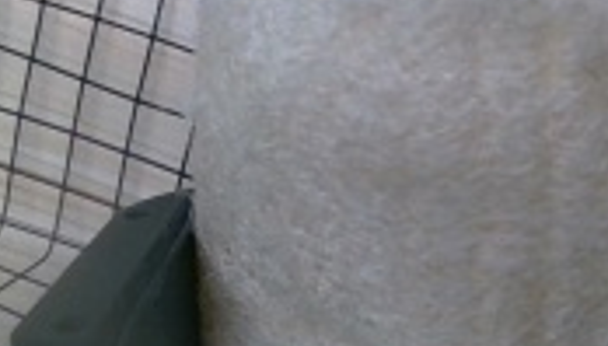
In this picture, how far from the camera is the cream terry cloth @ 445,284, in cm? Tell me briefly. Roughly 7.3 cm from the viewpoint.
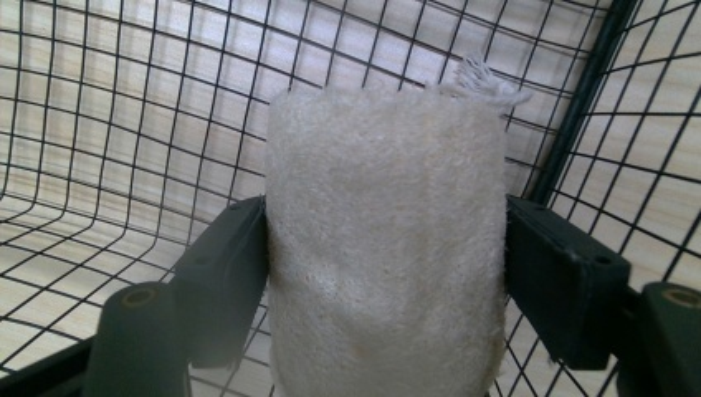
In this picture, how far from the camera is the point at 128,237, in cm? Tell me briefly. Roughly 14.8 cm from the viewpoint.
